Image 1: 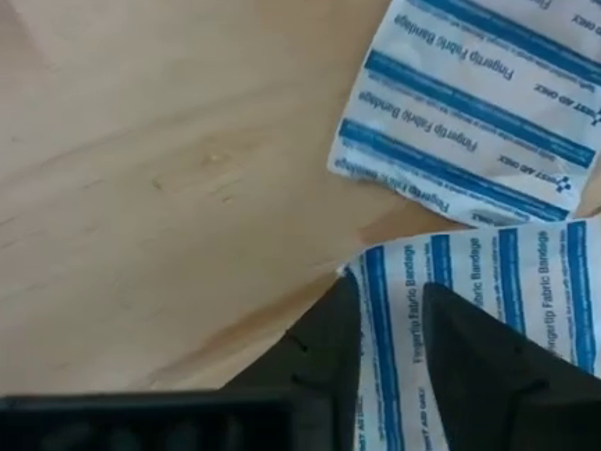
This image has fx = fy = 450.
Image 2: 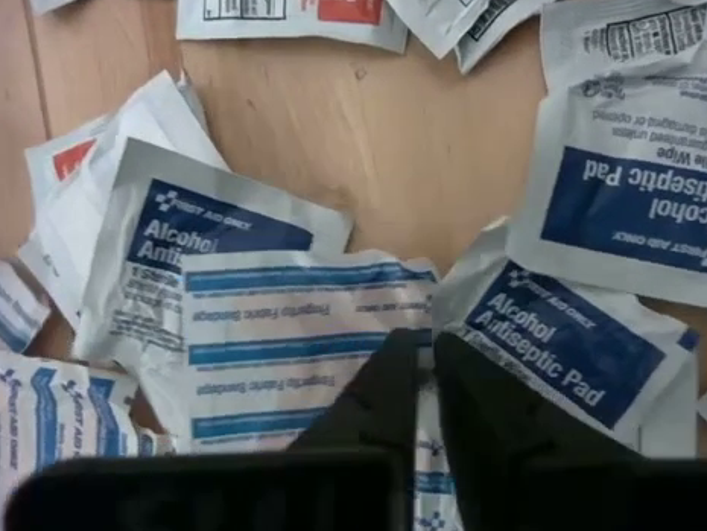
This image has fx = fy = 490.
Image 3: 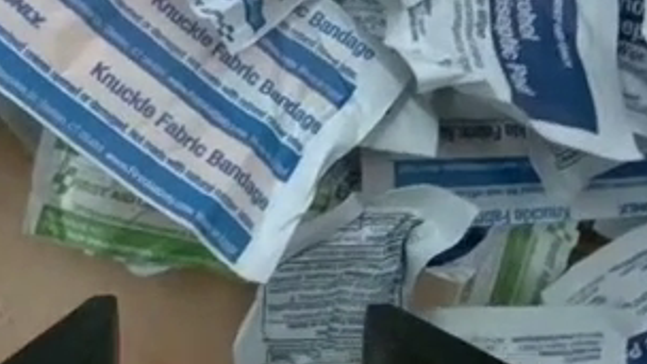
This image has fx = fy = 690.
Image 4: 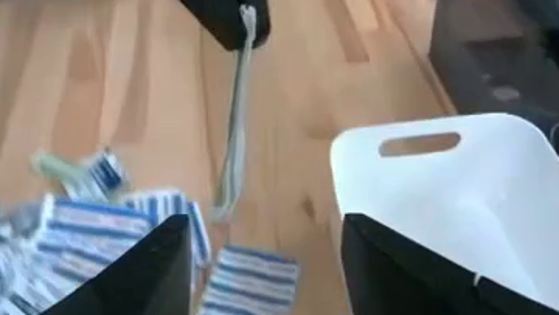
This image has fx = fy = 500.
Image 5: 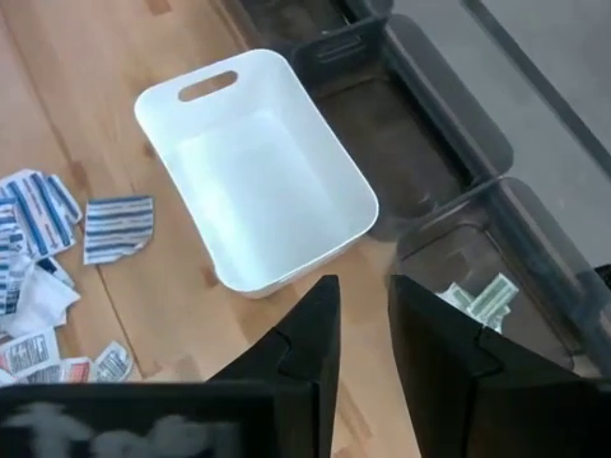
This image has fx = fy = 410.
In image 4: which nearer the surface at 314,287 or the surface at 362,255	the surface at 362,255
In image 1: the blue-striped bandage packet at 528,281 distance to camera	10.0 cm
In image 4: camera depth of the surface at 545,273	34.2 cm
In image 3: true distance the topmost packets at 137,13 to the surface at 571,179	9.2 cm
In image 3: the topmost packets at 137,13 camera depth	11.8 cm
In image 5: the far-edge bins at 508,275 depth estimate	40.0 cm
